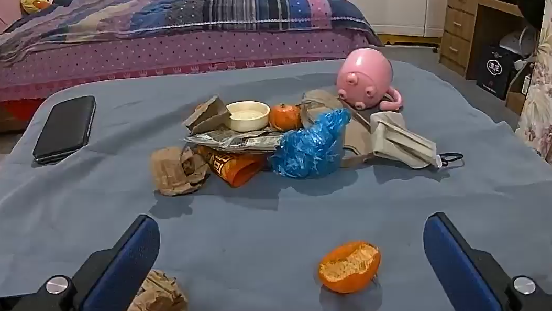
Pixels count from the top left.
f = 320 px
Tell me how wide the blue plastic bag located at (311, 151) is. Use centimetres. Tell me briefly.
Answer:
Edge to edge, the blue plastic bag located at (311, 151) spans 4.9 cm.
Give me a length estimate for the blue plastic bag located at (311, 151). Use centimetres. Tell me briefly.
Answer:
The longest measurement of the blue plastic bag located at (311, 151) is around 7.6 cm.
